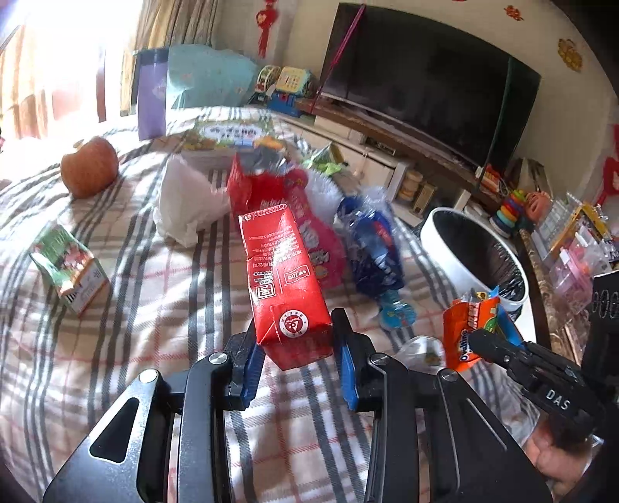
**Question:** Camera distance of point (x=329, y=324)? Answer in cm. Roughly is fine.
**Answer:** 9 centimeters

**Question:** What distance is there between point (x=329, y=324) and point (x=235, y=117)? Answer in cm. Roughly is fine.
**Answer:** 55 centimeters

**Question:** How far away does point (x=349, y=86) sit from the point where this was shot? Answer in cm. Roughly is fine.
**Answer:** 117 centimeters

**Question:** Which is nearest the camera out of point (x=259, y=243) and point (x=208, y=241)?
**Answer:** Point (x=259, y=243)

**Question:** Which is the more faraway one, point (x=235, y=117) or point (x=381, y=204)?
**Answer:** Point (x=235, y=117)

